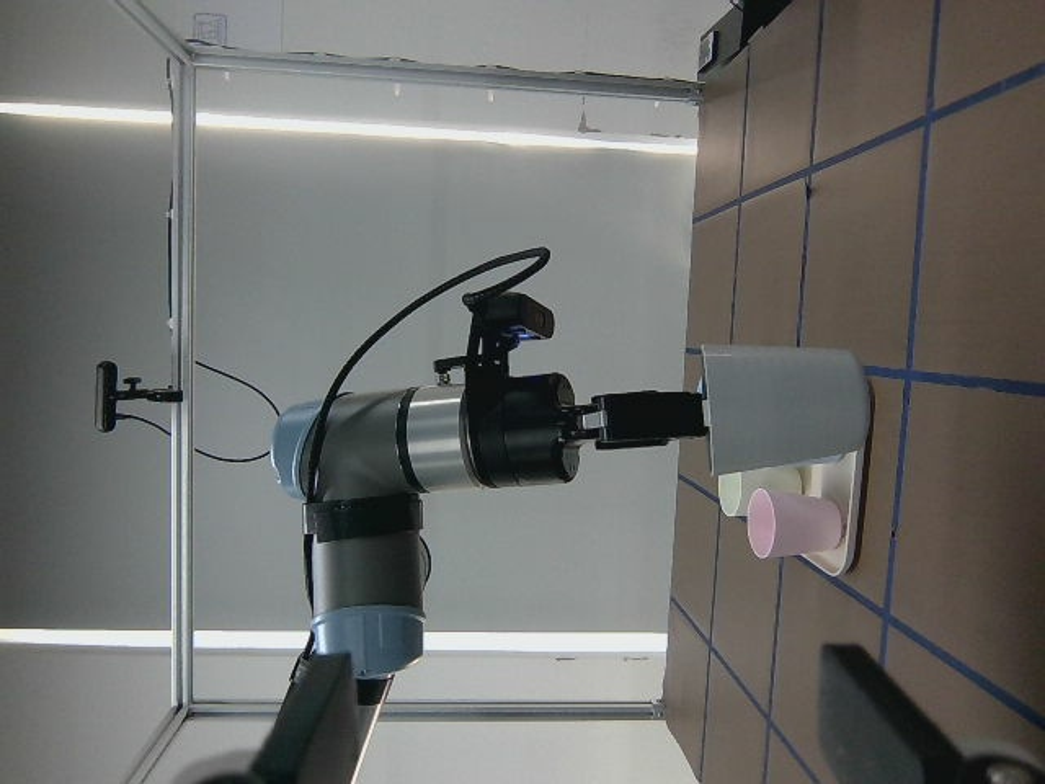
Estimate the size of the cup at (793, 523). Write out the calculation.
True size: about 9.8 cm
Edges: (748, 523), (841, 523)
Apparent size = 841 - 748 = 93 px
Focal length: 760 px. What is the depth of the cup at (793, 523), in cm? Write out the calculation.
Depth = focal length * true size / apparent size = 760 * 9.8 / 93 = 80.1 cm
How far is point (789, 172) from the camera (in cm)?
100.4
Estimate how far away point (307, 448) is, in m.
0.492
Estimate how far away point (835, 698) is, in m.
0.138
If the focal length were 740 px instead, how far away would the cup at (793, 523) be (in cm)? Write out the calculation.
Depth = focal length * true size / apparent size = 740 * 9.8 / 93 = 78.0 cm
